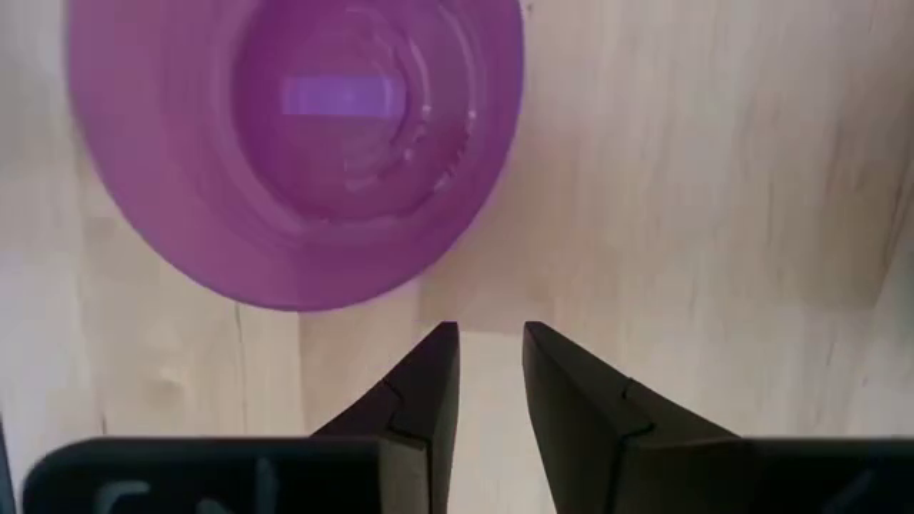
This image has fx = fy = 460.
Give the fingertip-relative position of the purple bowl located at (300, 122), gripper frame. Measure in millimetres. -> left: 62 mm; up: 44 mm; forward: 65 mm
